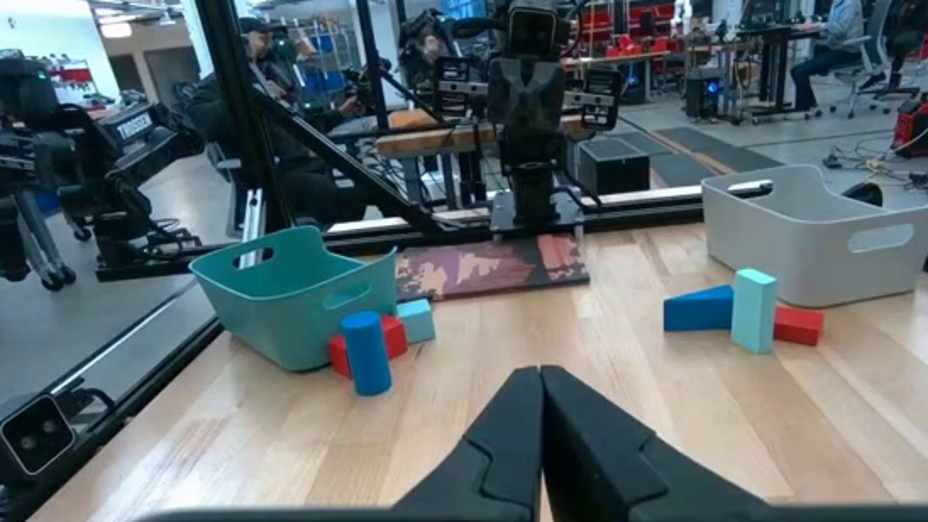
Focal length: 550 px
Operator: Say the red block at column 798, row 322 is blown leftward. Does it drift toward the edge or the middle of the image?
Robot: the middle
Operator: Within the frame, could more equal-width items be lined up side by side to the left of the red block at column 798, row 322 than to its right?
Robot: yes
